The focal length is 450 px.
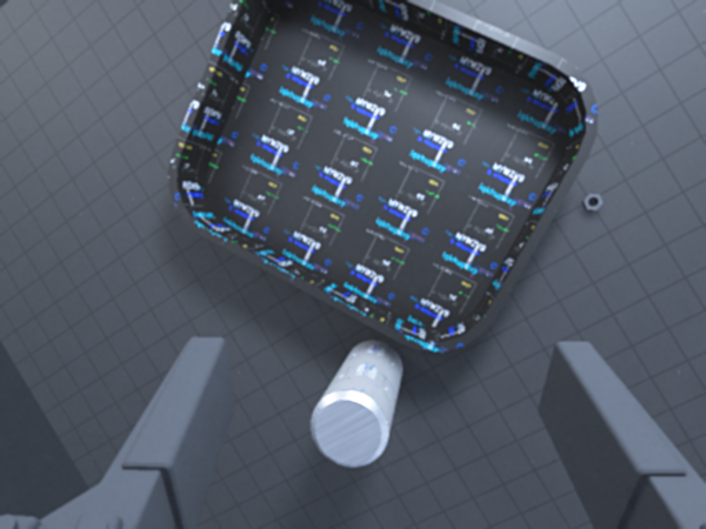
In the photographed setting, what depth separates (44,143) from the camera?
0.47 meters

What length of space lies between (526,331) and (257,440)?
28.5cm

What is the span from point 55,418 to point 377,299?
1.273 feet

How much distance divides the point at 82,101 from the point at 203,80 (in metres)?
0.17

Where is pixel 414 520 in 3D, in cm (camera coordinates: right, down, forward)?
(6.0, 24.8, 43.7)

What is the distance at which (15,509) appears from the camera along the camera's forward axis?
1500 millimetres

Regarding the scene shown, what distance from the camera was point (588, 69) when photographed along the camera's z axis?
1.215 ft

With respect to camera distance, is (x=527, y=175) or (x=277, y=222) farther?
(x=277, y=222)

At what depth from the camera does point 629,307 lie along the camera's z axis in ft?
1.26

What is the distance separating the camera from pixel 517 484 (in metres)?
0.42

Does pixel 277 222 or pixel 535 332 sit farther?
pixel 277 222

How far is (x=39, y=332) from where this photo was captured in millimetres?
494

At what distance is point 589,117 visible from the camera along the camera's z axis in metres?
0.32

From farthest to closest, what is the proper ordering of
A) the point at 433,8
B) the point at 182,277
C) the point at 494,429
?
the point at 182,277 → the point at 494,429 → the point at 433,8

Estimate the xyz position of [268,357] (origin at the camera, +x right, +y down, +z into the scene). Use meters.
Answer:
(-0.084, 0.092, 0.448)

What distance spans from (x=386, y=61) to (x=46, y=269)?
16.25 inches

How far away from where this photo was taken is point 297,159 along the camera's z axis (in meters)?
0.42
